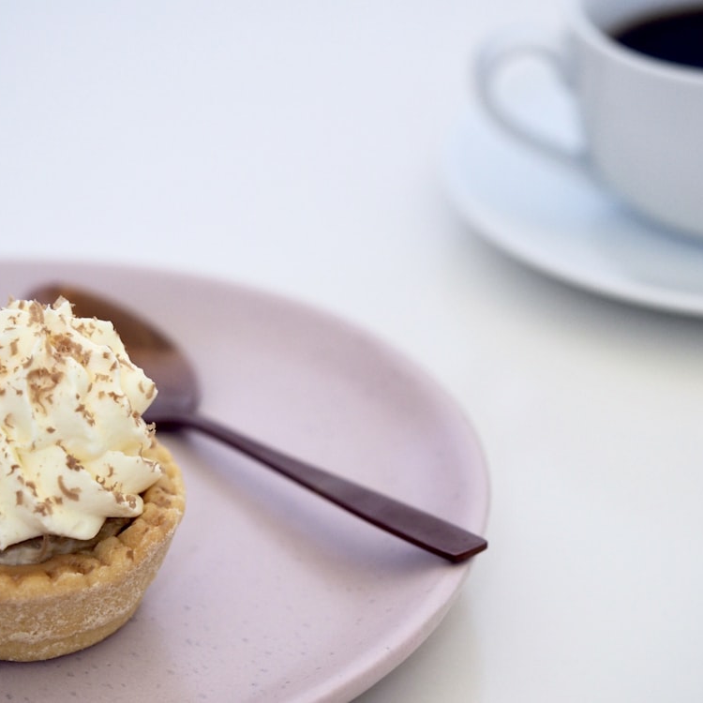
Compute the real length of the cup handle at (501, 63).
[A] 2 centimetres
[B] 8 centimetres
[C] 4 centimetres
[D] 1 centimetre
[C] 4 centimetres
